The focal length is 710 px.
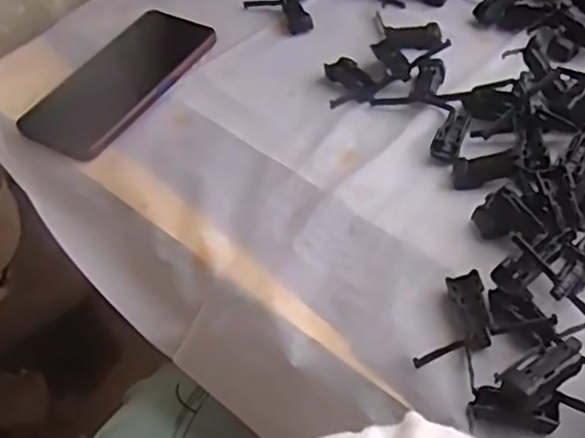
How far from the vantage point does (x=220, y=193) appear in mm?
513

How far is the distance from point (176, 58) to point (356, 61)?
0.151 m

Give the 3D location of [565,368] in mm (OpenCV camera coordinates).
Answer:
(145, 79, 360)

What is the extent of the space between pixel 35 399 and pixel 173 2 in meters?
0.536

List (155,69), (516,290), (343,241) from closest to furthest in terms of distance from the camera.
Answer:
(516,290)
(343,241)
(155,69)

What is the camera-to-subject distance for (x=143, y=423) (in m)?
0.498

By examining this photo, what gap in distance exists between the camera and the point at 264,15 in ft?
2.112

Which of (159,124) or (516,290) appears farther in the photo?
(159,124)

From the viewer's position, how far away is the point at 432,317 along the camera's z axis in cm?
42.0

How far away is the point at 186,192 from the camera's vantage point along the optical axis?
0.516 m

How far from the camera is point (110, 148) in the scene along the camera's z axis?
56.1cm

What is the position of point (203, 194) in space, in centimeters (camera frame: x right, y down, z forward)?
(-6.0, -1.7, 51.3)

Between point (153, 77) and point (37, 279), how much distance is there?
41.5 cm

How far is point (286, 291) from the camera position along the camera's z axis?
44.7 centimetres

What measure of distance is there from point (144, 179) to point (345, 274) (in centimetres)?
17.1

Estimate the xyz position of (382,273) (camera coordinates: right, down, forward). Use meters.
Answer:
(0.058, 0.035, 0.448)

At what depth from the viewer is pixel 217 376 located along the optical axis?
45.3 centimetres

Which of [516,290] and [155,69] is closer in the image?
[516,290]

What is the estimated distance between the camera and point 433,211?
477 mm

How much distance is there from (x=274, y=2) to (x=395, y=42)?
133 millimetres

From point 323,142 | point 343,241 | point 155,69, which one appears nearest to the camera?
point 343,241

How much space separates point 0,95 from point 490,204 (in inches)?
15.74
